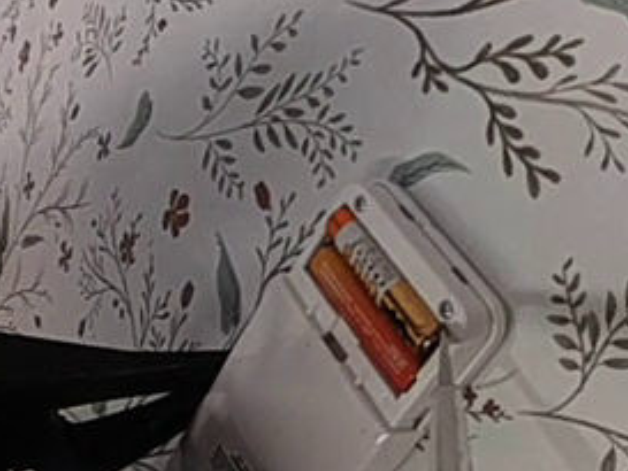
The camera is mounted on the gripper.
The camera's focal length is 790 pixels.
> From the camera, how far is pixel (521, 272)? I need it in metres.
0.168 meters
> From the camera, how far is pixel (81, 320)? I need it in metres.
0.322 meters
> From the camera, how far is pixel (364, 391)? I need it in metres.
0.178 meters
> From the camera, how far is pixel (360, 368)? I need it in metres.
0.179 meters
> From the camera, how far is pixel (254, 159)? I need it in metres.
0.241 meters
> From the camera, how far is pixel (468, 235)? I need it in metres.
0.179 meters
